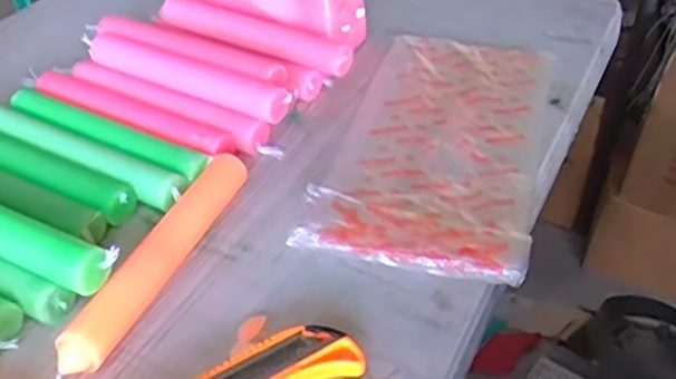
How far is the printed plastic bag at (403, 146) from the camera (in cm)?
56.6
